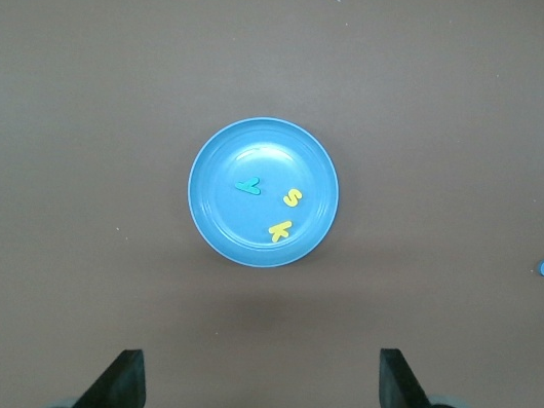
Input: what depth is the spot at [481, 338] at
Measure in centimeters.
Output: About 55.6 centimeters from the camera.
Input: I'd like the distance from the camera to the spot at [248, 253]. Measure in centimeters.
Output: Maybe 54.3 centimeters.
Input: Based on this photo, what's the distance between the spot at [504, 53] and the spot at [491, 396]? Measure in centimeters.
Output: Best guess: 48.5 centimeters.
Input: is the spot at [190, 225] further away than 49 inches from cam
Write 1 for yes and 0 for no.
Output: 0
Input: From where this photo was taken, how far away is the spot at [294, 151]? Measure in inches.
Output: 21.0 inches or so.
